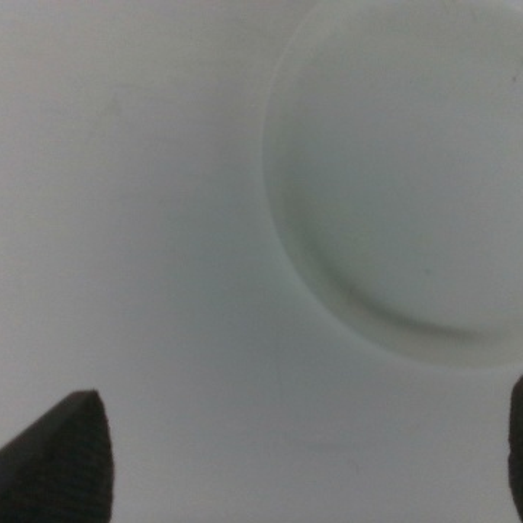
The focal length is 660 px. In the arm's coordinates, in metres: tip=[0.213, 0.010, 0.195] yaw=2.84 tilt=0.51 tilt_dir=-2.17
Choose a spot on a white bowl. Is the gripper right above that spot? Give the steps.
White bowl: at (464, 175)
Where the gripper would land: (248, 370)
Error right in the image ≈ 0.102 m
Error up in the image ≈ 0.085 m
Image right, in the arm's axes = (cos(yaw), sin(yaw)) = (cos(2.84), sin(2.84)) = (-0.955, 0.297)
Image up, in the arm's axes = (-sin(yaw), cos(yaw)) = (-0.297, -0.955)
Move = error right × image right + error up × image up = 0.102 × (-0.955, 0.297) + 0.085 × (-0.297, -0.955) = (-0.123, -0.051) m
New position = tip + move = (0.213, 0.010) + (-0.123, -0.051) = (0.090, -0.041) m
Distance to move = √((-0.123)² + (-0.051)²) = 0.133 m
Lined up (within 0.02 m)? 0.133 ≥ 0.02, so no
